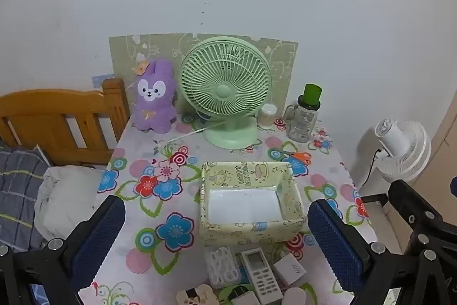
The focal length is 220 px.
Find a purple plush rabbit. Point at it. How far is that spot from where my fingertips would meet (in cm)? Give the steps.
Where the fingertips would meet: at (214, 191), depth ≈ 13.1 cm
Purple plush rabbit: at (155, 112), depth ≈ 64.9 cm
Forward = object depth − fingertip depth = 64.9 − 13.1 = 51.8 cm
Right of the fingertips ≈ -18.0 cm
Down from the fingertips ≈ -10.1 cm
Total distance = √(forward² + right² + down²) = √(51.8² + (-18.0)² + (-10.1)²) = 55.8 cm
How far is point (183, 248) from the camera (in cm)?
41.0
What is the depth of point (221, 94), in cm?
48.9
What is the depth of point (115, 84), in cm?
65.6
